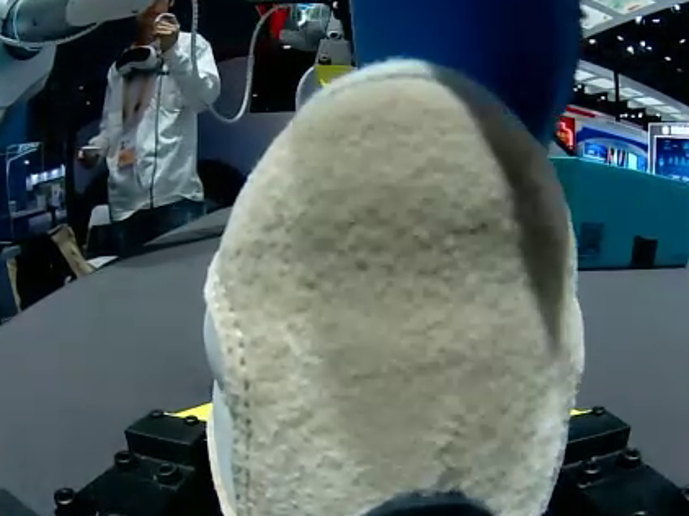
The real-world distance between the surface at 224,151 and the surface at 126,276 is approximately 240.7 cm.
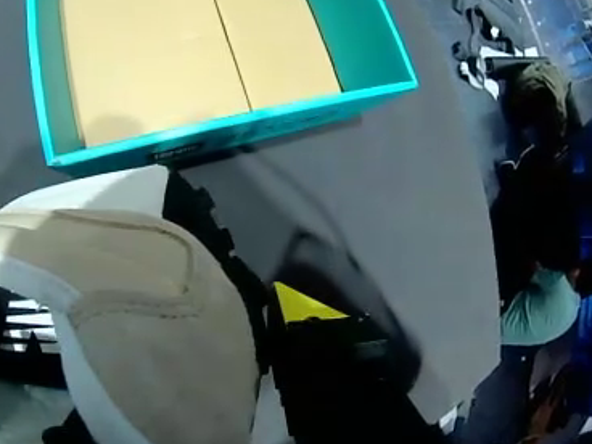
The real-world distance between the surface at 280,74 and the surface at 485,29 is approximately 227.1 cm.
